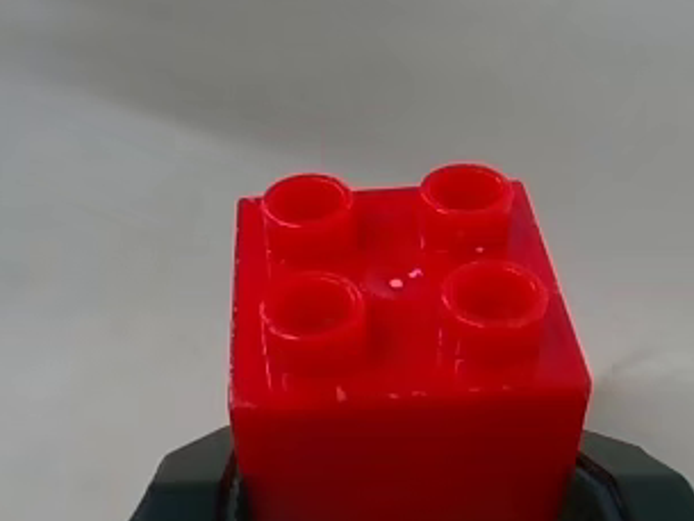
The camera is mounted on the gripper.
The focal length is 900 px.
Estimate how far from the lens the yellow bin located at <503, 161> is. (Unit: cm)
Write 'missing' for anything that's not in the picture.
missing
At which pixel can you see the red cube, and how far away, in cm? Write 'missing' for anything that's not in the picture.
<408, 376>, 7.7 cm
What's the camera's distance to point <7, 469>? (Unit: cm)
12.4 cm
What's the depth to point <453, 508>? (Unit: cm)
8.3 cm
